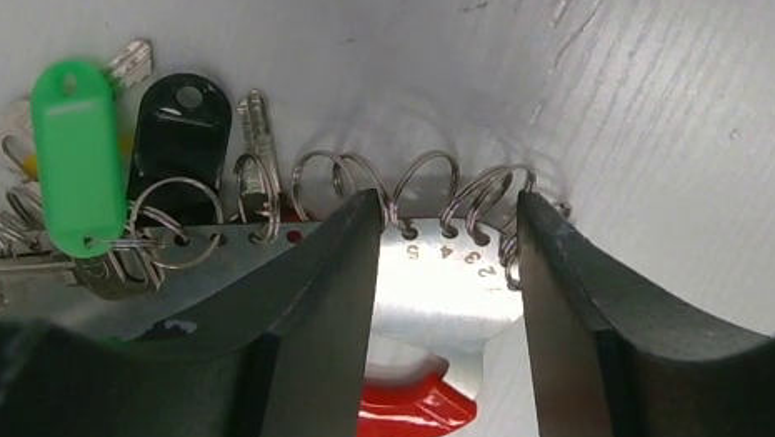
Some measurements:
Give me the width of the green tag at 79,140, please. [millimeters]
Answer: The green tag at 79,140: about 20 mm.
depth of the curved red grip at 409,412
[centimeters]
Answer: 19.3 cm, roughly.
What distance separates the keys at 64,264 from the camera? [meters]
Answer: That's 0.172 m.
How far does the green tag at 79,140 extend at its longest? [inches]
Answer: Roughly 1.9 in.
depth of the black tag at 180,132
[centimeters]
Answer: The depth is 16.1 cm.
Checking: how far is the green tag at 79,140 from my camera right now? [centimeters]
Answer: That's 15.7 cm.
